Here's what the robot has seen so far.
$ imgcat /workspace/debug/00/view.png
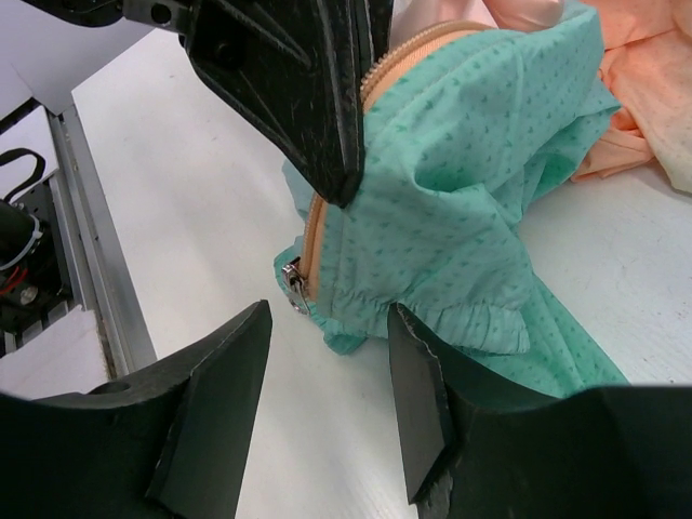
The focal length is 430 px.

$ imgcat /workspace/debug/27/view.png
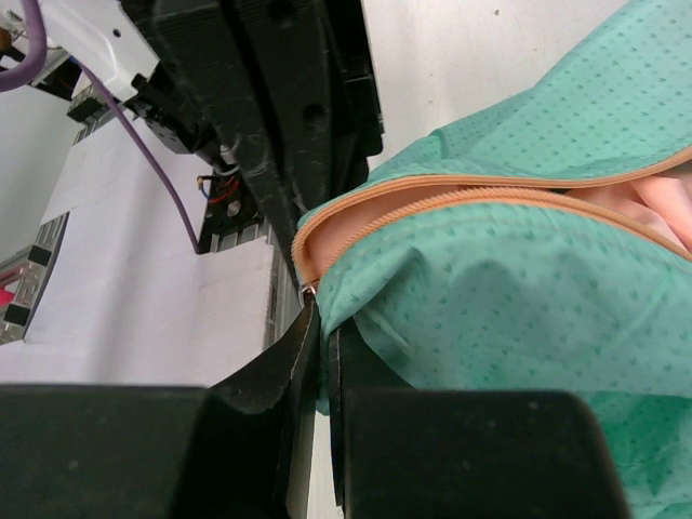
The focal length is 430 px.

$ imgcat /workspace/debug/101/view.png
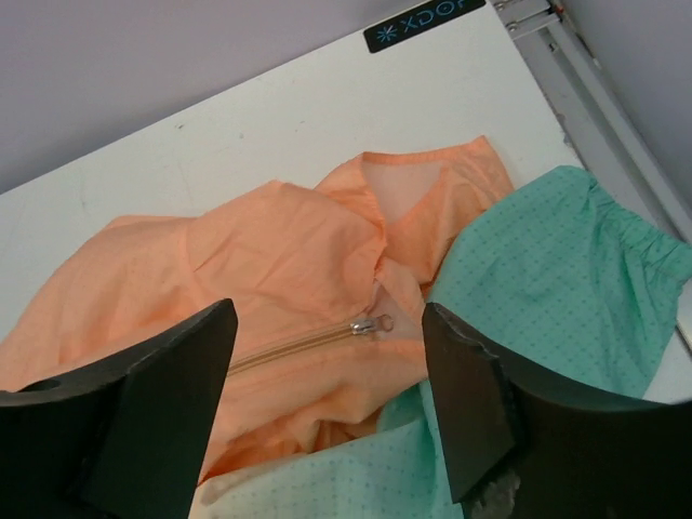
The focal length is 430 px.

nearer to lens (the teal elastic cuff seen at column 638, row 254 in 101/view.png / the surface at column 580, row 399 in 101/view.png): the surface at column 580, row 399 in 101/view.png
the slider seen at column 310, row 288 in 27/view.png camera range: 16.0 cm
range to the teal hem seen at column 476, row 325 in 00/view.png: 16.0 cm
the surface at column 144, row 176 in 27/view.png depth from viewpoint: 65.2 cm
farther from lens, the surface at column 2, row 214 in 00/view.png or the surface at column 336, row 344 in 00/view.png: the surface at column 2, row 214 in 00/view.png
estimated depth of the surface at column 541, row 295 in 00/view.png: 23.6 cm
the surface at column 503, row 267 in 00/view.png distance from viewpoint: 14.5 cm
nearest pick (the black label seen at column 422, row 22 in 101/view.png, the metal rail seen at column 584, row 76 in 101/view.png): the metal rail
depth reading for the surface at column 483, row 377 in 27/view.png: 17.1 cm
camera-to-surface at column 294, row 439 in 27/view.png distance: 6.0 cm
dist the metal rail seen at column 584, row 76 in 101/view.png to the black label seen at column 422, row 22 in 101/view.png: 15.2 cm
